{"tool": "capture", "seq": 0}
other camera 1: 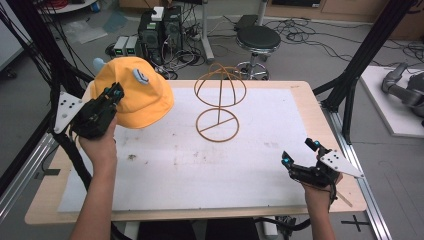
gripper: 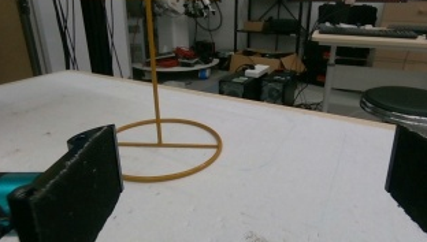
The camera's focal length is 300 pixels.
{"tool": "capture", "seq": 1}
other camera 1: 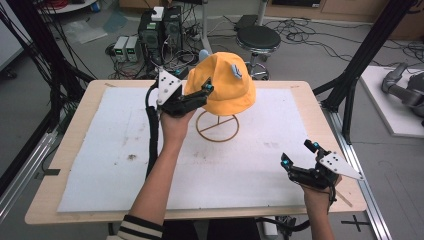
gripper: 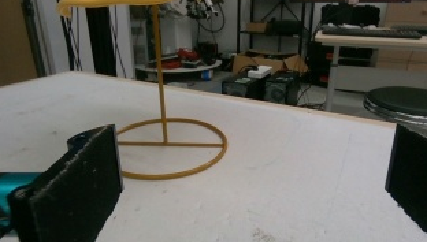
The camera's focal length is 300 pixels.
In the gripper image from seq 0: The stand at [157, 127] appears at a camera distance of 0.4 metres.
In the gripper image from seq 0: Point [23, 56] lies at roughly 1.7 metres from the camera.
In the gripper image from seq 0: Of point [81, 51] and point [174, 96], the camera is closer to point [174, 96].
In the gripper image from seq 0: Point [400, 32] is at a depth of 1.4 metres.
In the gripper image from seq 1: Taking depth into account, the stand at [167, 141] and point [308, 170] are 0.2 metres apart.
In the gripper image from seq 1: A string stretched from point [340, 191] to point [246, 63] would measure 2.5 metres.
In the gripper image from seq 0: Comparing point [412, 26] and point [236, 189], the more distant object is point [412, 26].
